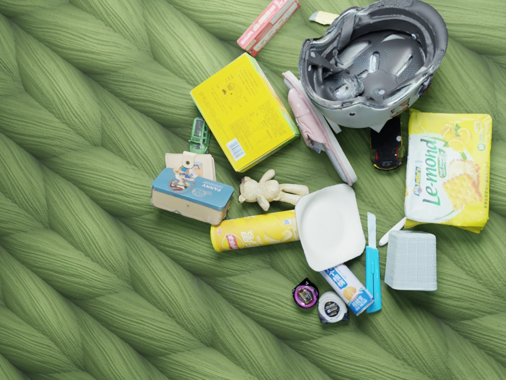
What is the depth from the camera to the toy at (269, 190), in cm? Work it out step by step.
Opposite edges: (238, 200), (306, 186)
Actual size across the view ≈ 15.4 cm
Apparent size = √((306 - 238)² + (200 - 186)²) = 69 px
Focal length ≈ 480 px
Distance = focal length · actual size / apparent size = 480 · 15.4 / 69 = 107.1 cm
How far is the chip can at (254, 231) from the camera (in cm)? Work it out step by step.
Opposite edges: (210, 237), (297, 224)
Actual size across the view ≈ 19.3 cm
Apparent size = √((297 - 210)² + (237 - 224)²) = 88 px
Distance = focal length · actual size / apparent size = 480 · 19.3 / 88 = 105.3 cm
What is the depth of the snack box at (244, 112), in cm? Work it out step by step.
Opposite edges: (217, 71), (270, 155)
Actual size across the view ≈ 21.7 cm
Apparent size = √((270 - 217)² + (155 - 71)²) = 99 px
Distance = focal length · actual size / apparent size = 480 · 21.7 / 99 = 105.2 cm
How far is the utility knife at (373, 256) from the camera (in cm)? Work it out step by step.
Opposite edges: (371, 213), (374, 312)
Actual size across the view ≈ 21.4 cm
Apparent size = √((374 - 371)² + (312 - 213)²) = 99 px
Distance = focal length · actual size / apparent size = 480 · 21.4 / 99 = 103.8 cm
